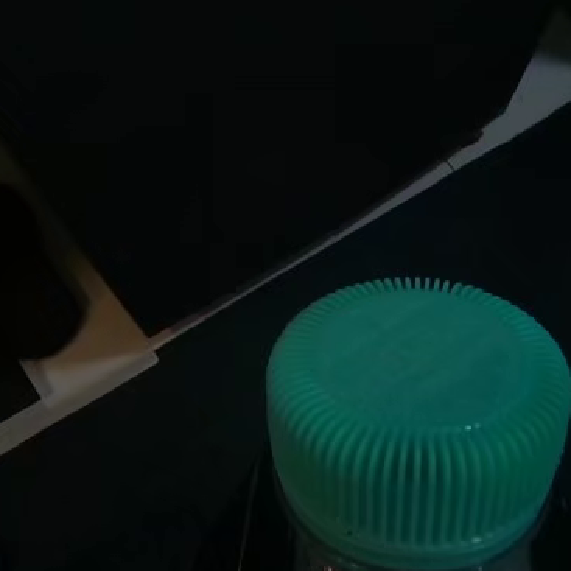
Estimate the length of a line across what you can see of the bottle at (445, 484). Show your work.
Actual size ~ 3.1 cm
Opposite edges: (279, 484), (551, 484)
Apparent size = 551 - 279 = 272 px
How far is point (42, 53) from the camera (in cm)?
24.7
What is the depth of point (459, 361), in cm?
6.6
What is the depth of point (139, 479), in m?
0.524
